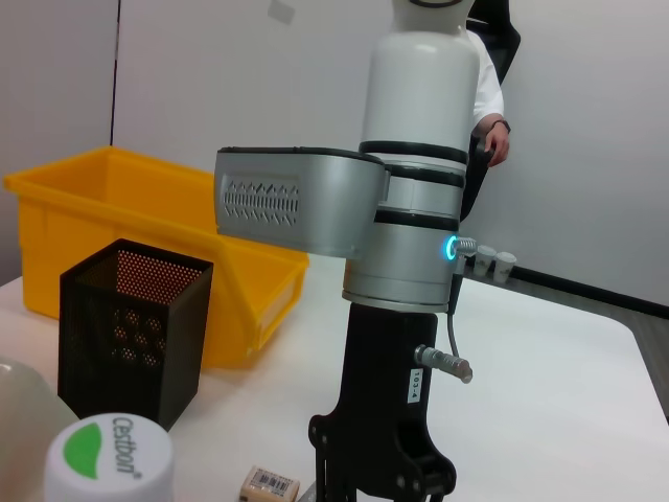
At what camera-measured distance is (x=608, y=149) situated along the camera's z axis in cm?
257.6

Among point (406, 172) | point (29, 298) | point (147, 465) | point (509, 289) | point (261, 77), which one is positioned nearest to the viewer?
point (147, 465)

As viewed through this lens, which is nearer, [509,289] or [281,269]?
[281,269]

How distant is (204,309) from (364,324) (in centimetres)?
17.8

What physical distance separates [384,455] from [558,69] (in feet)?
8.130

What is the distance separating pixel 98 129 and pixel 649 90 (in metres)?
2.299

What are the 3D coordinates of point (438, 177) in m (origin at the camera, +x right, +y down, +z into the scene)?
(0.051, -0.034, 0.287)

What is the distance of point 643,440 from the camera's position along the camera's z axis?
0.535 meters

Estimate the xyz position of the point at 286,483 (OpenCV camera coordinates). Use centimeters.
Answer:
(-2.4, 14.2, 39.4)

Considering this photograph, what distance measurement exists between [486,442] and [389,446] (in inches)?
8.88

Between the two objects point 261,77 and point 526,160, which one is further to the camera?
point 526,160

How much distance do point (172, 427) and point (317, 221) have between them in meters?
0.251

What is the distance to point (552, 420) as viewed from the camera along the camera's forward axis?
0.536 m

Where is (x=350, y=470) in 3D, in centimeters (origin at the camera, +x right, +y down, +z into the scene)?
(1.2, 10.5, 30.9)

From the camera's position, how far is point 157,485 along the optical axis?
0.523ft

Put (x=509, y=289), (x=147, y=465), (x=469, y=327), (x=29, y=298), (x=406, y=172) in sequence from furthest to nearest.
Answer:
(x=509, y=289) > (x=469, y=327) > (x=29, y=298) > (x=406, y=172) > (x=147, y=465)

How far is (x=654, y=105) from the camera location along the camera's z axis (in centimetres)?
248.0

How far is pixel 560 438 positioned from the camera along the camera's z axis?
51.4cm

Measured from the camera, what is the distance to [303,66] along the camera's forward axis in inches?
30.91

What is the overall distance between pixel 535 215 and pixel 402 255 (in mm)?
2607

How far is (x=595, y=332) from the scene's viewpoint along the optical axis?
715 millimetres

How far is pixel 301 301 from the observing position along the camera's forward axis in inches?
25.65

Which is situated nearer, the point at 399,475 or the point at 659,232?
the point at 399,475
